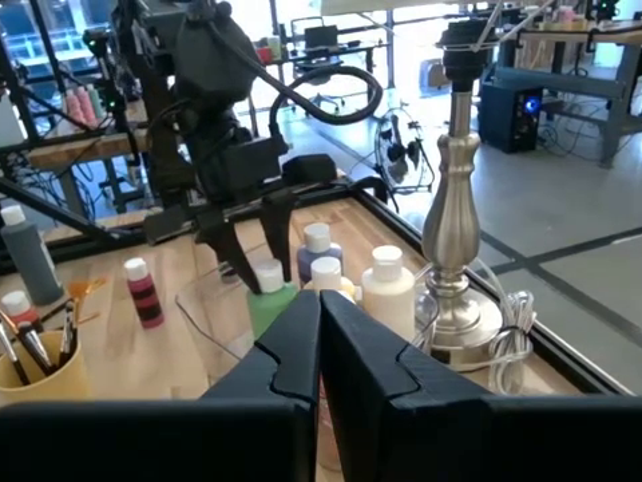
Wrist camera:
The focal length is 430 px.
the spot at pixel (4, 166) camera depth (feet): 4.9
the spot at pixel (38, 252) to the spot at pixel (595, 206) dist (feet): 9.1
lens-to-spot at pixel (420, 130) distance (feet): 9.3
the spot at pixel (421, 27) distance to camera (feet): 15.0
estimated depth of the spot at pixel (318, 40) (feet): 11.8
distance from camera to the spot at pixel (125, 154) (feet): 5.3
nearer the camera, the spot at pixel (38, 252) or the spot at pixel (595, 206): spot at pixel (38, 252)
straight-line distance the spot at pixel (420, 130) to the spot at pixel (421, 27) (feet): 7.7
